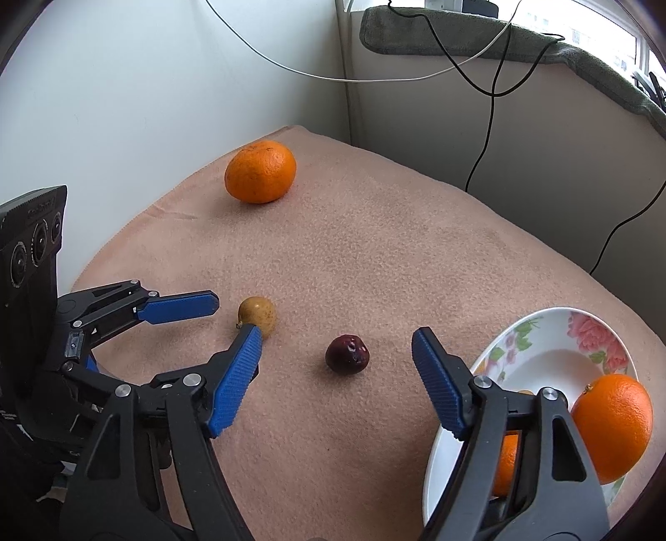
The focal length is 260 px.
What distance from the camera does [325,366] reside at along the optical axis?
15.0 centimetres

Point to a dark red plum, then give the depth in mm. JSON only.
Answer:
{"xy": [346, 354], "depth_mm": 135}

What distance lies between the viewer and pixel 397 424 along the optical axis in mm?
122

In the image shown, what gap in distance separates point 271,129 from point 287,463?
0.41 m

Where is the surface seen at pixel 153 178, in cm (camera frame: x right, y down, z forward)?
(-23.2, -10.8, 25.5)

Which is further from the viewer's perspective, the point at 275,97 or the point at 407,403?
the point at 275,97

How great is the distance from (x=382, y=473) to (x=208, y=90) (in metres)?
0.41

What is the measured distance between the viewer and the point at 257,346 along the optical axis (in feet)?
0.36

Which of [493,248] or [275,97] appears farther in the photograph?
[275,97]

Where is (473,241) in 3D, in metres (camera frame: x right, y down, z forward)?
(0.116, -0.018, 0.192)

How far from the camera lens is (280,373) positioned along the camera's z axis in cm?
14.9

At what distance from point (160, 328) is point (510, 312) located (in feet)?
0.89

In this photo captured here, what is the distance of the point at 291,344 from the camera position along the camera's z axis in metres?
0.16

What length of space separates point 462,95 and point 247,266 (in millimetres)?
339

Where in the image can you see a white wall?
[125,104]

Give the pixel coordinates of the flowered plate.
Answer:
[550,354]

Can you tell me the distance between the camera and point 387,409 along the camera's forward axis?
0.13m

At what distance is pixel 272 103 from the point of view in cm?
32.3

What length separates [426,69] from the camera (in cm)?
27.0
